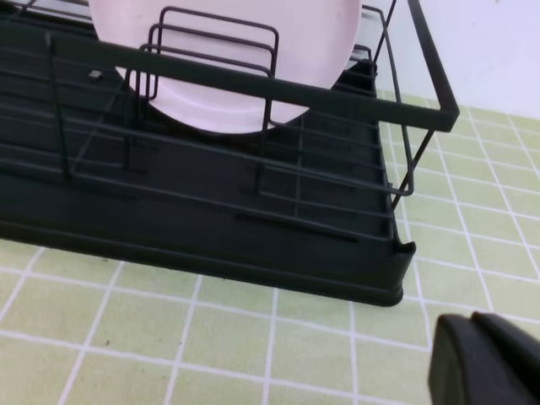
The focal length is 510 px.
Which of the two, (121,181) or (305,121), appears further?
(305,121)

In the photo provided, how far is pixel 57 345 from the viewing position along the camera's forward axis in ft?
0.857

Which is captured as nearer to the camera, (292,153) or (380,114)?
(380,114)

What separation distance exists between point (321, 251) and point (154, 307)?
11.2cm

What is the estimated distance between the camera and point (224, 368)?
0.884ft

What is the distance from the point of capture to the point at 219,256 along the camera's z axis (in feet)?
1.029

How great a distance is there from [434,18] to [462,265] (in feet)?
0.903

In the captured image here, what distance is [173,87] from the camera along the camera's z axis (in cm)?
40.7

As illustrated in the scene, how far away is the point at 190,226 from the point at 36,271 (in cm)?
9.2

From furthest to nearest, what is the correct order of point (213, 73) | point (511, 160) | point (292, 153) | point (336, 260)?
point (511, 160), point (292, 153), point (336, 260), point (213, 73)

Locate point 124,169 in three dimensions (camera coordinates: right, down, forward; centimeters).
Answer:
(-9.5, -3.3, 35.6)

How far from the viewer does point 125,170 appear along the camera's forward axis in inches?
14.00

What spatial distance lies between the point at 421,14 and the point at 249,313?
24.1 centimetres

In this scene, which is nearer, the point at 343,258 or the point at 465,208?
the point at 343,258

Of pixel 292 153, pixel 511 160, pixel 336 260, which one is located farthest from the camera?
pixel 511 160

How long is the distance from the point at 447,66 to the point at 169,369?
442mm

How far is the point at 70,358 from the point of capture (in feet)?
0.844

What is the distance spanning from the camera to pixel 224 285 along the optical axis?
0.310 meters

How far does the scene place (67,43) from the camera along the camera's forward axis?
0.253 m

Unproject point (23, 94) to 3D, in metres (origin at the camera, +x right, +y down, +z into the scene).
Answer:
(-0.182, -0.094, 0.396)

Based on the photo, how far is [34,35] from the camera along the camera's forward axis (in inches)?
9.85

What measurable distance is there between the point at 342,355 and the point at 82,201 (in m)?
0.186

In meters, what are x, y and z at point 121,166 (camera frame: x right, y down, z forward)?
(-0.097, -0.035, 0.357)
